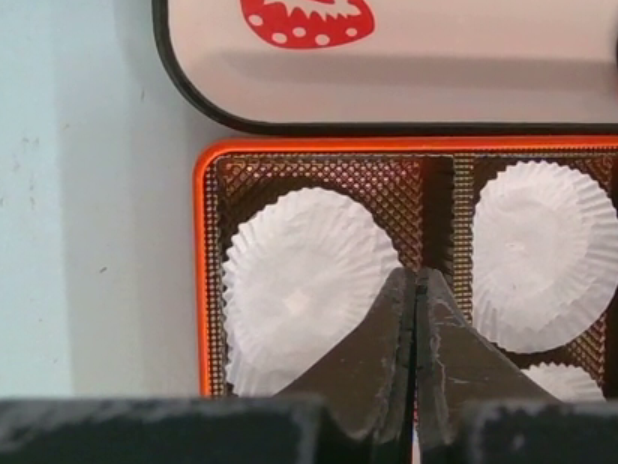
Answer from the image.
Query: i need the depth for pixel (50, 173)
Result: Approximately 28.6 centimeters
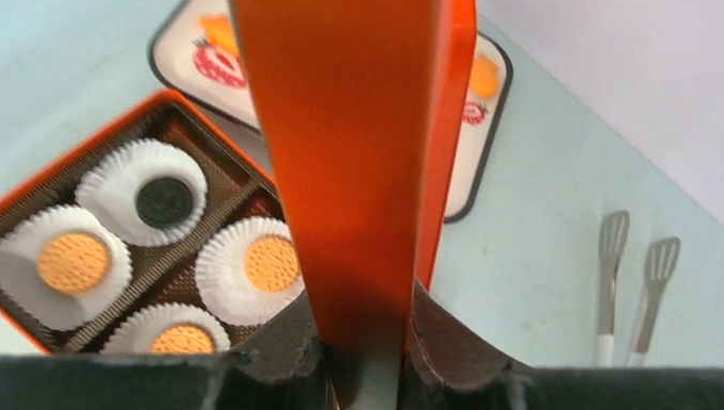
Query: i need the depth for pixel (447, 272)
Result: Approximately 46.3 centimeters
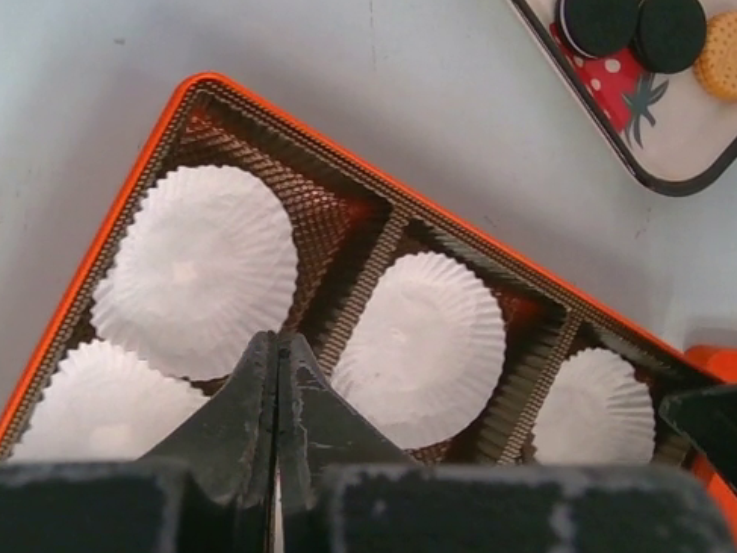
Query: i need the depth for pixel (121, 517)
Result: Approximately 3.1 centimeters
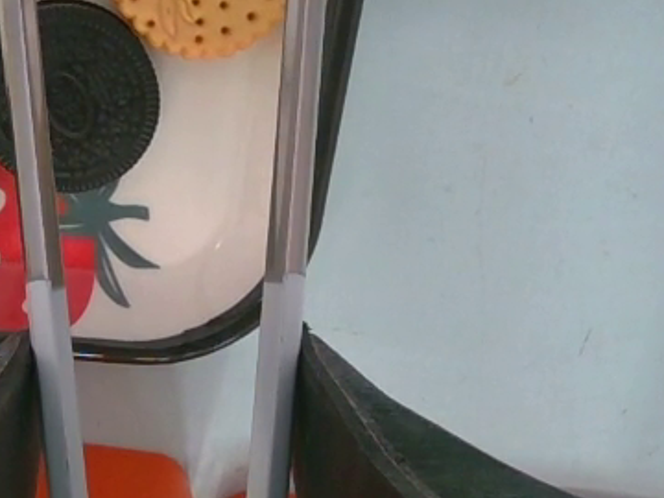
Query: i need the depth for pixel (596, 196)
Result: Approximately 25.6 centimeters
